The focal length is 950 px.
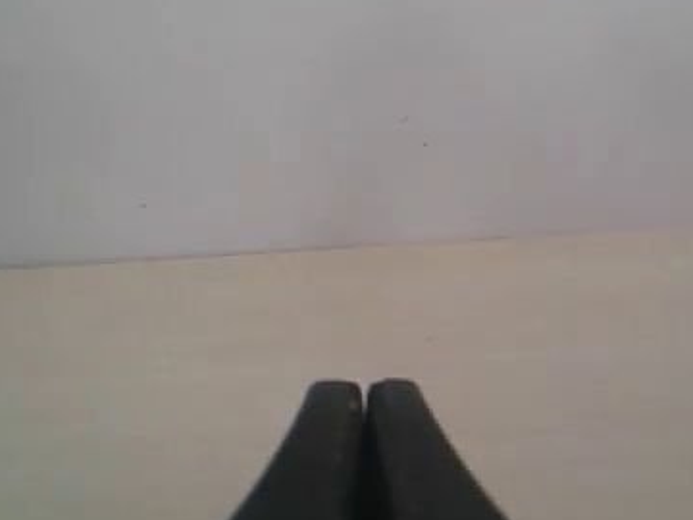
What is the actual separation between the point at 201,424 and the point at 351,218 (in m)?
0.231

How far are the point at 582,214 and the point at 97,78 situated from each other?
36.5cm

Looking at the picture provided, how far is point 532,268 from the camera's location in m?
0.679

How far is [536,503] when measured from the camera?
45.7cm

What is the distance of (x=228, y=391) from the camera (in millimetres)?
552

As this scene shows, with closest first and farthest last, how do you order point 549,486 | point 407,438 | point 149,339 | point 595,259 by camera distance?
point 407,438 < point 549,486 < point 149,339 < point 595,259

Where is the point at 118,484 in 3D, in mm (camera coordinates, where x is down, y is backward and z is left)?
(110, -483, 112)

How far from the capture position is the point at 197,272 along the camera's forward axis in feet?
2.282

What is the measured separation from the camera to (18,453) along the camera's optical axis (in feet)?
1.670

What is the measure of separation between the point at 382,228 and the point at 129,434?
0.263 meters

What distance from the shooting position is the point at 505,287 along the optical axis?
25.73 inches

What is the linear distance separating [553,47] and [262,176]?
0.737ft

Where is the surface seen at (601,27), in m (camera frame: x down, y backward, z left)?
(-0.159, -0.641, -0.175)

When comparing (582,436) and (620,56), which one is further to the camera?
(620,56)

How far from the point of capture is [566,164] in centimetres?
69.0

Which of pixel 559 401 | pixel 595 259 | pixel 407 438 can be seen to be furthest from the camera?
pixel 595 259

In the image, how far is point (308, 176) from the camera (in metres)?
0.686

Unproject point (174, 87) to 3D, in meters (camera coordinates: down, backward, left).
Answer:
(-0.119, -0.651, 0.119)

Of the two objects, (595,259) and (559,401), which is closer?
(559,401)

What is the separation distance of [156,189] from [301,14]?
0.166m

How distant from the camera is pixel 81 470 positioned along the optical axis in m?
0.494

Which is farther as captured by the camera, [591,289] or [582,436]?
[591,289]

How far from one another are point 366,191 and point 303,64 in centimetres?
10.7
